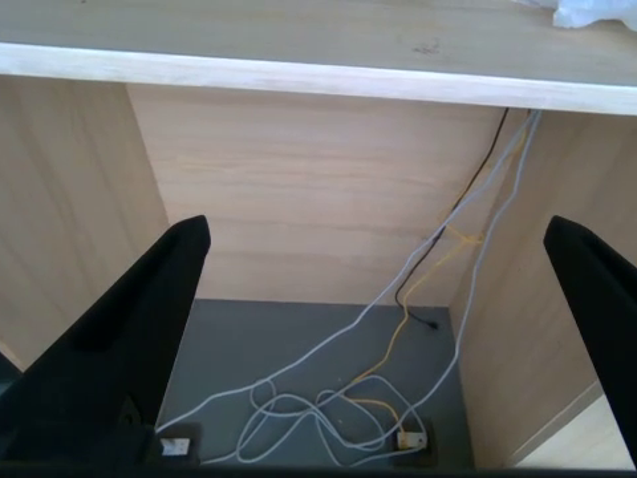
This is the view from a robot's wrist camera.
### Distance from camera to the surface at (308, 332) minus distance to the surface at (617, 215): what is it? Use centimeters. Just the number.
64.6

### What's the depth to the surface at (377, 283)? Use centimeters. Just the number.
119.6

### I'm trying to tell which is farther from the camera, the surface at (319, 29) or the surface at (486, 396).
surface at (486, 396)

### Range to the surface at (362, 114)? Use centimeters. Just the number.
83.9

### Is the surface at (449, 68) in excess of 10 cm from the lens?
Yes

